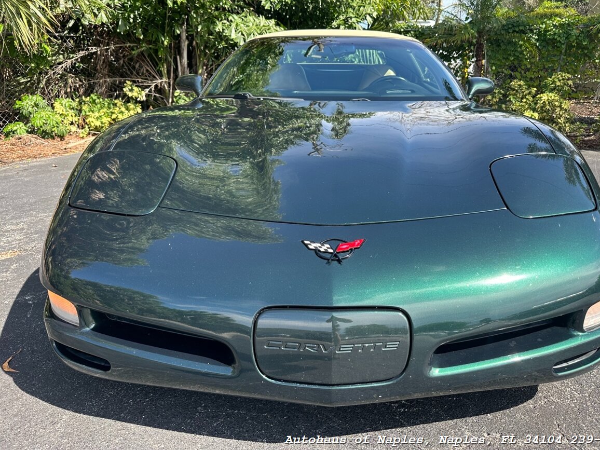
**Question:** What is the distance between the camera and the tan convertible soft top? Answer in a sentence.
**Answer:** The camera sees the tan convertible soft top at a depth of 4.10 m.

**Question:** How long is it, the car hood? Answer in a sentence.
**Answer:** Lengthwise, the car hood comes in at around 1.56 m.

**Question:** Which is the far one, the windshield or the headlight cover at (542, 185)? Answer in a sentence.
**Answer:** From the camera's viewpoint, the farther of the windshield and the headlight cover at (542, 185) is the windshield.

